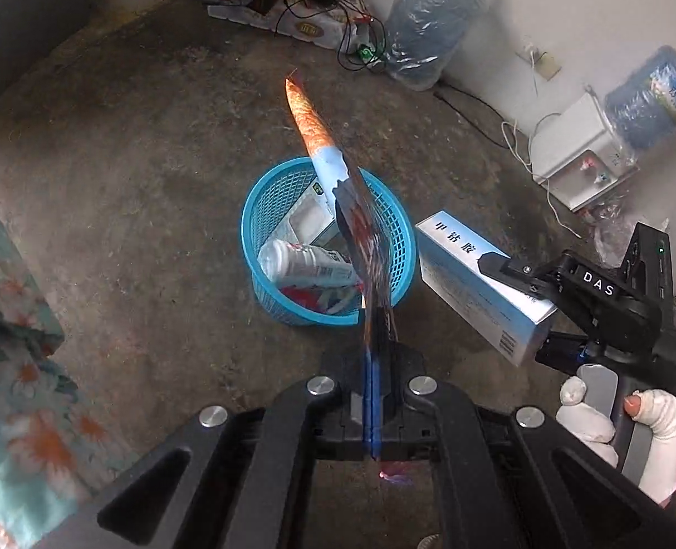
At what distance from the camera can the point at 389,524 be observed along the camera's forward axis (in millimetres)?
552

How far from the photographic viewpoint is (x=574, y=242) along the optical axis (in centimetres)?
107.5

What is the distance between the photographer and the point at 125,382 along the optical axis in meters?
0.49

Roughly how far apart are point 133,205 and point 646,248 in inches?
29.81

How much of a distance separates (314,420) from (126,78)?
3.073 ft

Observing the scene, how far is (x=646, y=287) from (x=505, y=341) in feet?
0.36

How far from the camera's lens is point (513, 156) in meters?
1.09

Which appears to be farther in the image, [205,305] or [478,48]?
[478,48]

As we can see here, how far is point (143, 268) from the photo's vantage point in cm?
56.0

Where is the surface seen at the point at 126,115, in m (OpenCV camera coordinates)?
(-0.506, -0.345, 0.621)

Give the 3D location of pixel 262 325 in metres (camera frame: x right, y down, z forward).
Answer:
(-0.137, 0.094, 0.609)

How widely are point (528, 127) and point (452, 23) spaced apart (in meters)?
0.60

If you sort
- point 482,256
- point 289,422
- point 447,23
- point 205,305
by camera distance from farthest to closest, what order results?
point 447,23 > point 205,305 > point 482,256 > point 289,422

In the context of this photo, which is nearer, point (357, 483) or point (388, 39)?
point (357, 483)

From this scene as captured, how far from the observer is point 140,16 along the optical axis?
0.71 meters

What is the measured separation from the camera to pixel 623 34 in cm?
62.8

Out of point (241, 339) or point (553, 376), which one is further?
point (553, 376)

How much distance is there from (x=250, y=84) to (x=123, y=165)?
0.39 metres

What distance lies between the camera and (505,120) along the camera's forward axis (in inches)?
46.02

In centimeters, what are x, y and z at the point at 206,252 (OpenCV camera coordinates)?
(-24.9, -3.6, 61.2)

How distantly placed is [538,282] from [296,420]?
6.93 inches

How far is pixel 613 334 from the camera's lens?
15.6 cm

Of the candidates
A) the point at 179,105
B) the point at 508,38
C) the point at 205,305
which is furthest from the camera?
the point at 508,38
